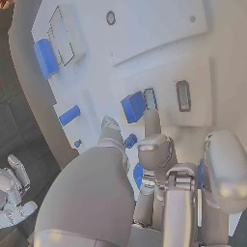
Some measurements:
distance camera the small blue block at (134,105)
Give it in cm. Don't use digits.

thirteen centimetres

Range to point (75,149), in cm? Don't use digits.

thirty-seven centimetres

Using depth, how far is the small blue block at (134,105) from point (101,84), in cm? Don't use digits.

seven centimetres

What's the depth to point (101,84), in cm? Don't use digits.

nineteen centimetres

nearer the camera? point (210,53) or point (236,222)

point (210,53)

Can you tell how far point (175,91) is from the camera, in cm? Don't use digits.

twelve centimetres

